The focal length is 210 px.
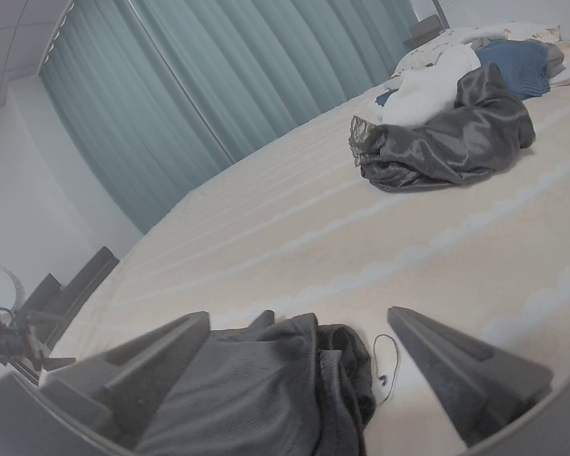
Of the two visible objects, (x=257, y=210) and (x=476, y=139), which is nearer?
(x=476, y=139)

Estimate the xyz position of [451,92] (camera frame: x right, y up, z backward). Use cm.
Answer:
(18.6, 14.7, -15.9)

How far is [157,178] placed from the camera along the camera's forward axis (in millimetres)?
1779

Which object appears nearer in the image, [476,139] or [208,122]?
[476,139]

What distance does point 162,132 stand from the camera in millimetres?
1503

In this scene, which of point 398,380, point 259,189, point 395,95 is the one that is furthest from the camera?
point 259,189

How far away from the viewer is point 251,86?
4.089 feet

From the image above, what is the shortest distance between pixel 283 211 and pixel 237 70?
1410 millimetres

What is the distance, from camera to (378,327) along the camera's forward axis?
11.8cm

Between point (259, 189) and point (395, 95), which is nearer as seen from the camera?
point (395, 95)

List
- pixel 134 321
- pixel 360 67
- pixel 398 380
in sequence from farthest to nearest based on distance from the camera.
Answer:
pixel 360 67
pixel 134 321
pixel 398 380

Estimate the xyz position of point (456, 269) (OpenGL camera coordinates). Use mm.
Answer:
(112, -30, -111)

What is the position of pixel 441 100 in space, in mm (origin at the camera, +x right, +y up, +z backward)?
(176, 139, -168)

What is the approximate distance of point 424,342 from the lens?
0.208 ft

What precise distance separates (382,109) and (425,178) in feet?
0.469

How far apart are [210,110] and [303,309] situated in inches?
64.78

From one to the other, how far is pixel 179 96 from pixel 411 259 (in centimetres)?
181.6

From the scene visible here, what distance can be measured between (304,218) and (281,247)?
52mm

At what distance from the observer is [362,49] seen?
1.015m

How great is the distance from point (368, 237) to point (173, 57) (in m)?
1.836

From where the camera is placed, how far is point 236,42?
3.473 ft

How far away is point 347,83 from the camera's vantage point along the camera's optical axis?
1.154 m

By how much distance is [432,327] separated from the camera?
6.6cm
